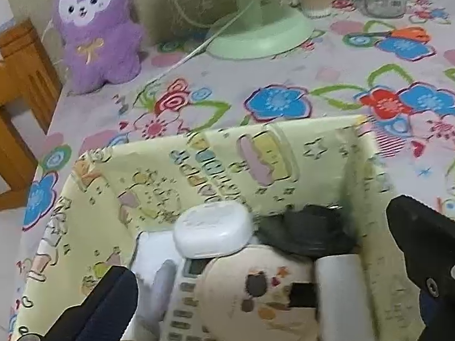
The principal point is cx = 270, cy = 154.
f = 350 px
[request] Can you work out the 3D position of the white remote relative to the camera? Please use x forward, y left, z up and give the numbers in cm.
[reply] (19.1, 5.4, -10.1)
